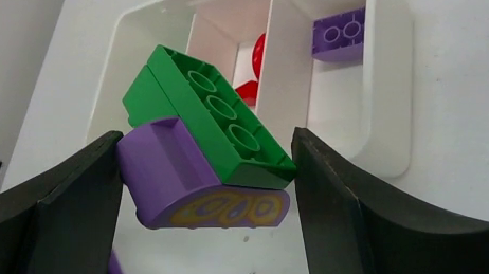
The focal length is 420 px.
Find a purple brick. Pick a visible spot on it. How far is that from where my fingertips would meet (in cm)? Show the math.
Where the fingertips would meet: pixel (209, 138), depth ≈ 14.9 cm
Purple brick: pixel (339, 33), depth ≈ 30.6 cm
Forward = object depth − fingertip depth = 30.6 − 14.9 = 15.7 cm
Right of the fingertips ≈ 8.9 cm
Down from the fingertips ≈ -5.7 cm
Distance = √(forward² + right² + down²) = √(15.7² + 8.9² + (-5.7)²) = 18.9 cm
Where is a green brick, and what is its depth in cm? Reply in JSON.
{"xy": [218, 119], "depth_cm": 13.8}
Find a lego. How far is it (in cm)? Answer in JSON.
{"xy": [176, 189], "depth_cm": 11.6}
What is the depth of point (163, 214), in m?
0.12
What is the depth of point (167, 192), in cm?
11.6
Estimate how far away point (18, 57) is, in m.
0.79
